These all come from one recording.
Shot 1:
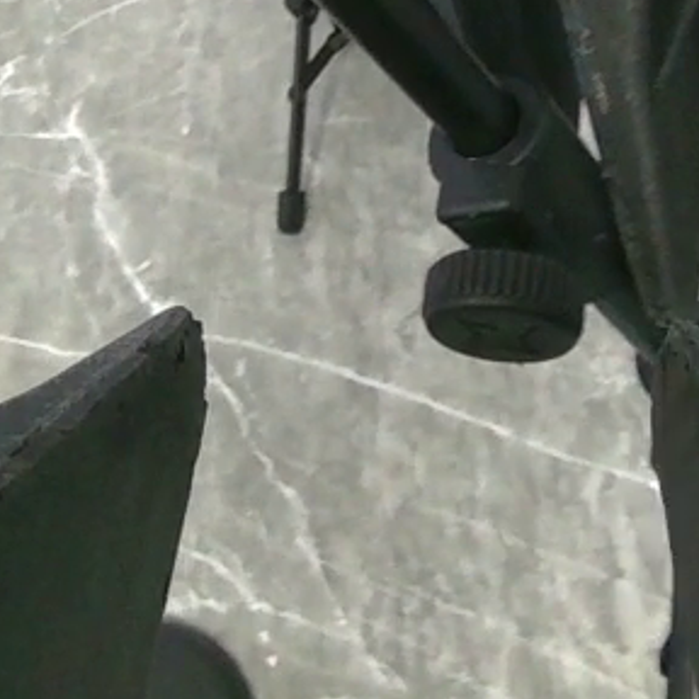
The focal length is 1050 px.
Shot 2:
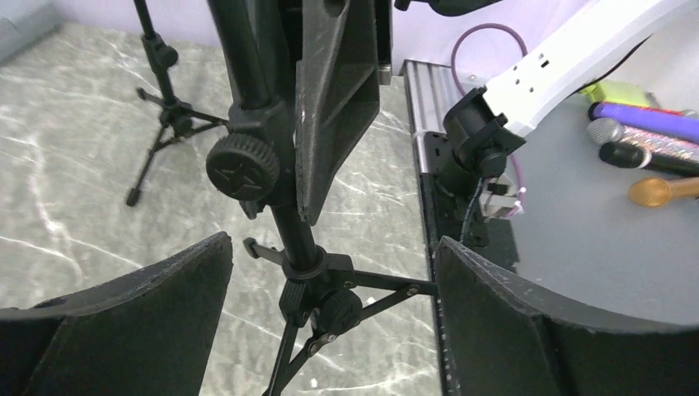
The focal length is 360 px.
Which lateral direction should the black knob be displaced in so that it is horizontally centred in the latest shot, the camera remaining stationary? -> right
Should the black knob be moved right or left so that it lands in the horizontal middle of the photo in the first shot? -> left
